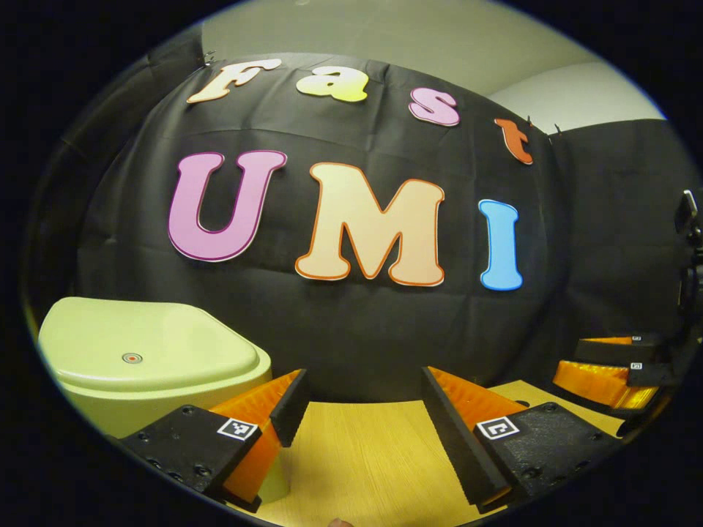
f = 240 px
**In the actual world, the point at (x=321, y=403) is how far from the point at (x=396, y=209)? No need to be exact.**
Around 54 centimeters.

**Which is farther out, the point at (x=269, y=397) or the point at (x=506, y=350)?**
The point at (x=506, y=350).

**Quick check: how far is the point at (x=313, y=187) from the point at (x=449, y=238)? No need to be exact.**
Around 35 centimeters.

